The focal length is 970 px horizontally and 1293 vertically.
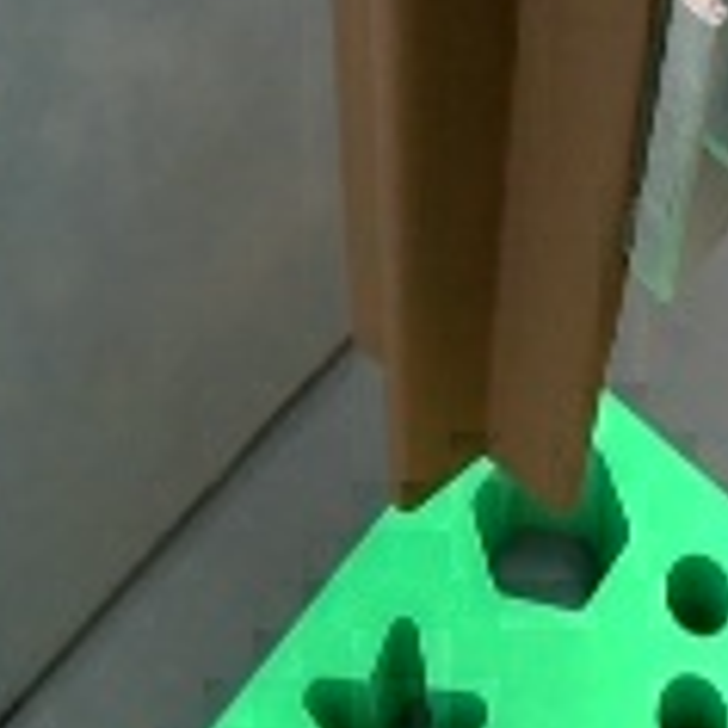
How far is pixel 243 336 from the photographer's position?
40.5 cm

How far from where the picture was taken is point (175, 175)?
390 mm

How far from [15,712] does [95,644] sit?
1.24 inches

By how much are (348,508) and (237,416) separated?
0.054 m

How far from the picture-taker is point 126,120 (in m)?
0.382

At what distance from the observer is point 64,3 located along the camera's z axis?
14.62 inches

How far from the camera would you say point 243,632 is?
1.229 feet

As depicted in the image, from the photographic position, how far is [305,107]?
413 mm

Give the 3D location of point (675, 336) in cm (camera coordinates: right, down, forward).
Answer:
(13.6, -0.9, 41.1)

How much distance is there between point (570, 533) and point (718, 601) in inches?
2.68

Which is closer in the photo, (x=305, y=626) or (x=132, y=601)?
(x=305, y=626)

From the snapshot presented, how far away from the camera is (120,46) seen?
38.0 cm

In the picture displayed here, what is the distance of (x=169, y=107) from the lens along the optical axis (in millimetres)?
389

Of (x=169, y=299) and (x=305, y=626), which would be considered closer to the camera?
(x=305, y=626)

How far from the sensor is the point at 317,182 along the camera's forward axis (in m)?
0.417

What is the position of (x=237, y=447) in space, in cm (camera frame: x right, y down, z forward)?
(-5.0, 2.5, 40.5)

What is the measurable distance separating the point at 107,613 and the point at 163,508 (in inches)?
1.39

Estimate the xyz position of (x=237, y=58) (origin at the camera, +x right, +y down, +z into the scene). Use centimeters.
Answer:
(-5.1, -9.4, 40.0)

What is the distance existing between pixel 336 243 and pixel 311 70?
0.056 m

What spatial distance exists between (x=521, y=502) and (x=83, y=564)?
16.5cm
